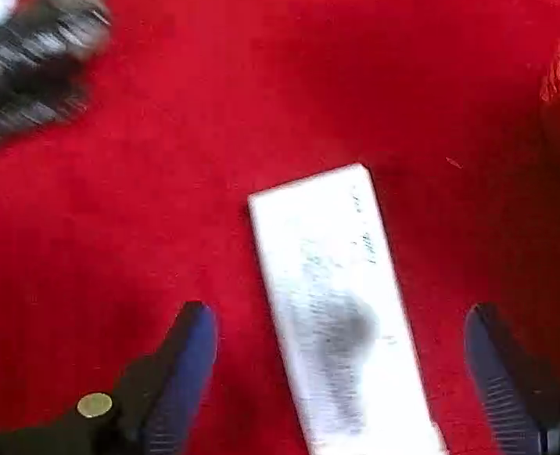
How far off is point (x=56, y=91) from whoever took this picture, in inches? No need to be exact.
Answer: approx. 8 in
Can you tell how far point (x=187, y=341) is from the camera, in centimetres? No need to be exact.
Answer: approx. 10 cm
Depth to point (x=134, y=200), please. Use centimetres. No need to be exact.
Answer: approx. 20 cm
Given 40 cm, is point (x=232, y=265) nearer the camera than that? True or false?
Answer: true
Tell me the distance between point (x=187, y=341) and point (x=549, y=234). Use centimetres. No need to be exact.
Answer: approx. 18 cm
